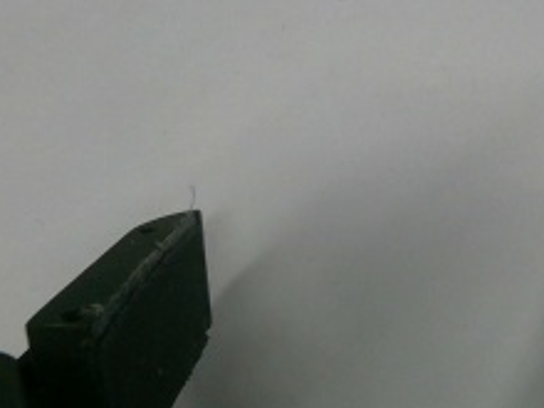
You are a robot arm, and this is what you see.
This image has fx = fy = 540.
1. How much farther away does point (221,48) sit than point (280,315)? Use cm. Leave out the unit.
3.7
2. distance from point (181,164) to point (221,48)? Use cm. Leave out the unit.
3.6
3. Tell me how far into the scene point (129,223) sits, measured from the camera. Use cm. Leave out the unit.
12.6
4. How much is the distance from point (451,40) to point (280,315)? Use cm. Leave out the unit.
8.3
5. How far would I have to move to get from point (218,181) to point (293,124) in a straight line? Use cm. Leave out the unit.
2.2
